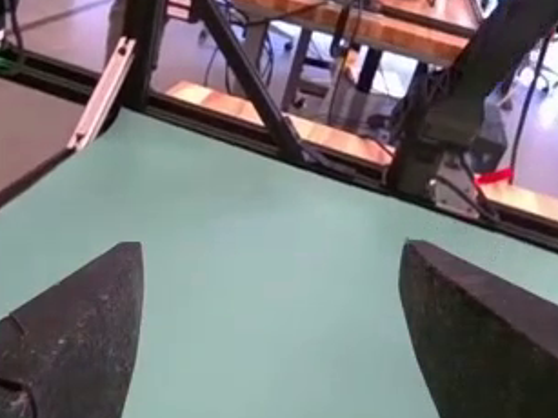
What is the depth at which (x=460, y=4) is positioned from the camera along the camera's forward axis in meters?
2.026

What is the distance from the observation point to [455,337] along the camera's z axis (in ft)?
0.294

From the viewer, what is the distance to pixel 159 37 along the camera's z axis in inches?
28.35

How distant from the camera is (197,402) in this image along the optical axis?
40.5 centimetres

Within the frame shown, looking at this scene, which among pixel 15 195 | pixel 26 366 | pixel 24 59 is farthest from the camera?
pixel 24 59

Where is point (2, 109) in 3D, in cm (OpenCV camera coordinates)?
(-120.3, -43.0, 245.9)

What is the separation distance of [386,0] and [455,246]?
1.285 meters

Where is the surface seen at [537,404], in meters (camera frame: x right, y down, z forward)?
(0.030, 0.022, 0.072)

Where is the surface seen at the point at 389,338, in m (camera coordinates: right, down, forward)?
(0.092, 0.108, 0.512)

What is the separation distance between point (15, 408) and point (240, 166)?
0.664 meters

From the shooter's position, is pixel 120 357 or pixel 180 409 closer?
pixel 120 357

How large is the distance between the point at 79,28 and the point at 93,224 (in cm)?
325.1

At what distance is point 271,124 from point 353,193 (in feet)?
0.424

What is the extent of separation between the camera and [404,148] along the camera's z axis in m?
0.713

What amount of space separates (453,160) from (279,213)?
9.70 inches

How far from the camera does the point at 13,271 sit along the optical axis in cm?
46.1

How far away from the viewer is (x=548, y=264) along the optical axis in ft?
2.261

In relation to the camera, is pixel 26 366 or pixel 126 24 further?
pixel 126 24

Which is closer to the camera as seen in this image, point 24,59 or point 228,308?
point 228,308

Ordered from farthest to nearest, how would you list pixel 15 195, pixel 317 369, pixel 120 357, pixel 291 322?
pixel 15 195, pixel 291 322, pixel 317 369, pixel 120 357

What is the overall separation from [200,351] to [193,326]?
0.027 m

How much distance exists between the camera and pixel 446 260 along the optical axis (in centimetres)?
9.8

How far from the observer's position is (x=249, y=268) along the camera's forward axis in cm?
54.5
